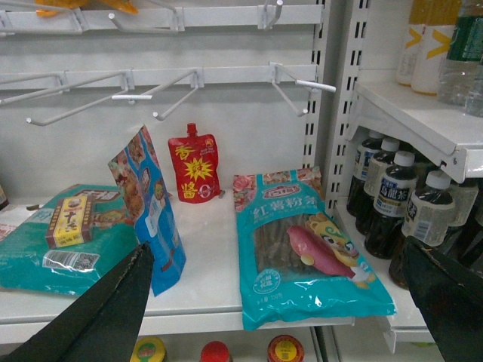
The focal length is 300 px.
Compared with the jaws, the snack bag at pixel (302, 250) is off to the right.
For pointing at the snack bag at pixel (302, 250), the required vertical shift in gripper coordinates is down.
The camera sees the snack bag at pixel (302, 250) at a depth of 47 cm.
